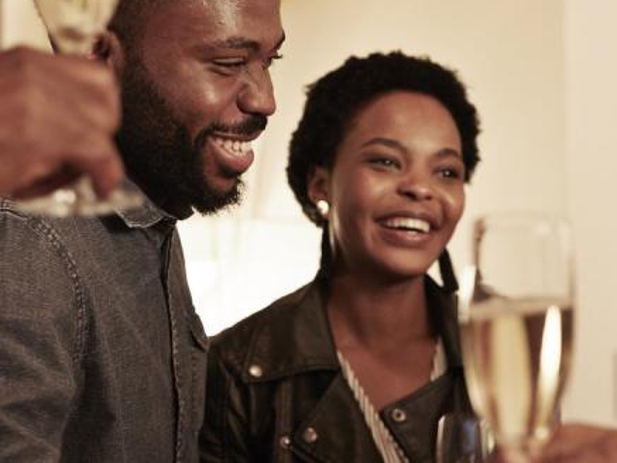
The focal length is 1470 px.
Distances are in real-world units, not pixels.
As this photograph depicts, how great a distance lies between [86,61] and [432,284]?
49.2 inches

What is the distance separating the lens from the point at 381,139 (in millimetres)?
2108

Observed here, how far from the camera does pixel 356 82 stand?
86.0 inches

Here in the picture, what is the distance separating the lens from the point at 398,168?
209 centimetres

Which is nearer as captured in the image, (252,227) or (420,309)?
(420,309)

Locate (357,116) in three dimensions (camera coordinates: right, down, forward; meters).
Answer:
(0.07, -0.17, 2.15)

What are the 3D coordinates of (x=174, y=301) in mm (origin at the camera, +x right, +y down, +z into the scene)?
(-134, 70, 1474)

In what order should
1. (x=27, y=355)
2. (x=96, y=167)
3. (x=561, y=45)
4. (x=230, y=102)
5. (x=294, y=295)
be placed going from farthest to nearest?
(x=561, y=45) > (x=294, y=295) > (x=230, y=102) > (x=27, y=355) > (x=96, y=167)

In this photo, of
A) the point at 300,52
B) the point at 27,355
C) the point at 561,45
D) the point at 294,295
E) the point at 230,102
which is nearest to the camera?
the point at 27,355

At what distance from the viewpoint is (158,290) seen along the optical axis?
1.45 m

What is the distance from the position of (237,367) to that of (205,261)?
145 cm

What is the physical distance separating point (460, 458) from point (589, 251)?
181cm

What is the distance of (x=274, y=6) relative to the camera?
5.05 feet

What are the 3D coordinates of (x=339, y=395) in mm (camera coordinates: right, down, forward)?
(39, 208, 1863)

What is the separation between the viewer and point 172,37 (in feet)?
4.85

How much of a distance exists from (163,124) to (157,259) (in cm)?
13

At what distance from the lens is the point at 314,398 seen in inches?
73.6

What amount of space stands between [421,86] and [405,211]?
0.74 feet

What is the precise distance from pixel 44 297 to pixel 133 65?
329mm

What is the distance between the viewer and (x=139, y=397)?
138cm

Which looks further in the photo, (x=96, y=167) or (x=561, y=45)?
(x=561, y=45)

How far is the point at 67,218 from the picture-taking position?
1329mm

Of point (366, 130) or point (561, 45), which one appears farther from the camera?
point (561, 45)
